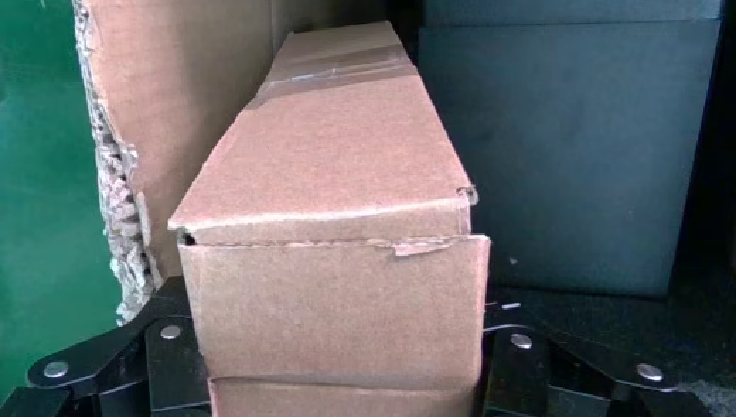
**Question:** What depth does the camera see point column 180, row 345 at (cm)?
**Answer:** ~11.9 cm

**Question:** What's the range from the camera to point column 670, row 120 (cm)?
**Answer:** ~38.4 cm

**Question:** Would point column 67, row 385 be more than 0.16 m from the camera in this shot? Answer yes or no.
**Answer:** no

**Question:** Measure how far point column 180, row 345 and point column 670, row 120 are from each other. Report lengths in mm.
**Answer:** ~347 mm

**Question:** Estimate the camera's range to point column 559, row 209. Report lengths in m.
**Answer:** ~0.418 m

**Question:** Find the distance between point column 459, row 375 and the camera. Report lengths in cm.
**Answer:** ~12.2 cm

